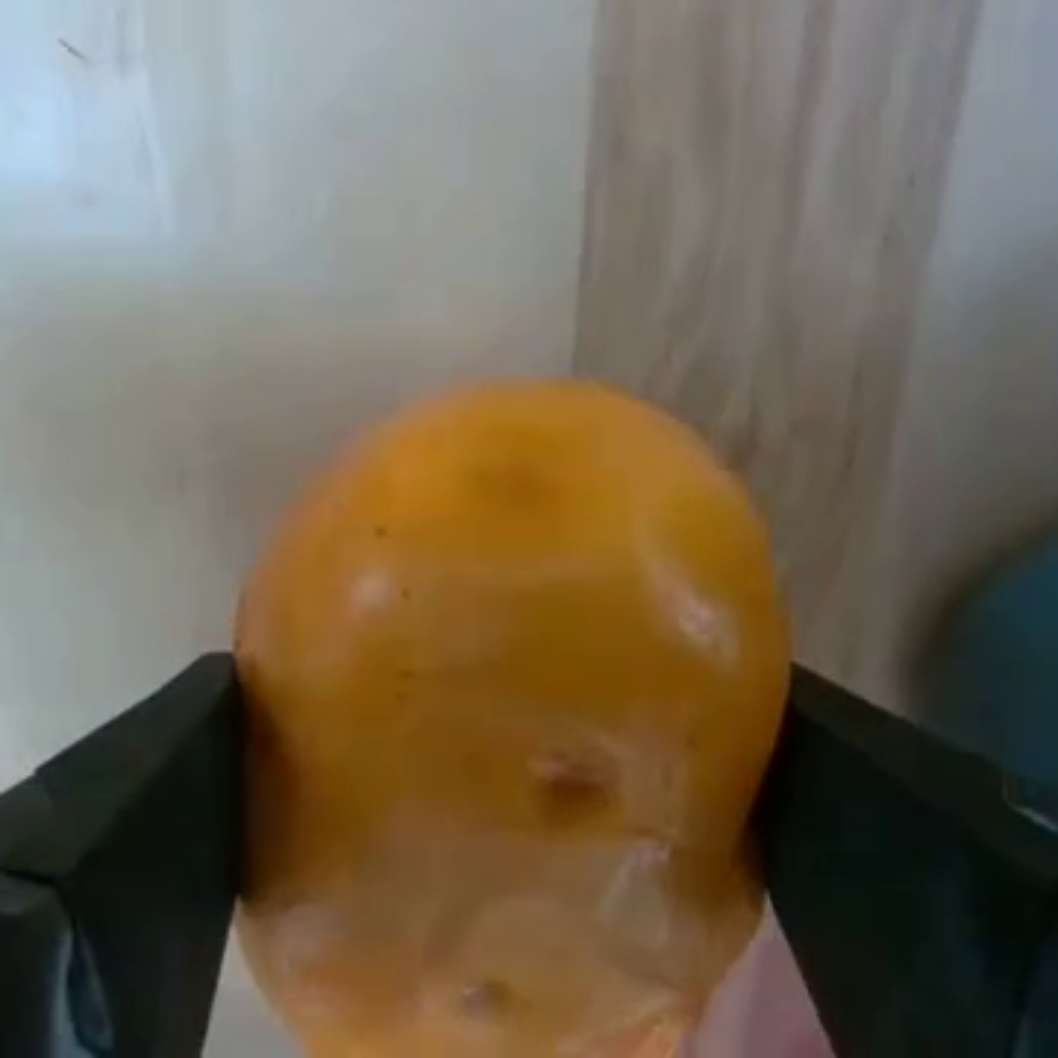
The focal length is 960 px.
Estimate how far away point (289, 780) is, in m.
0.091
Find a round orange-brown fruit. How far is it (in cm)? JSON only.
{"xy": [509, 636], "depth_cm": 8.2}
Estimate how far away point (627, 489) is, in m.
0.085
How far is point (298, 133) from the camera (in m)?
0.116
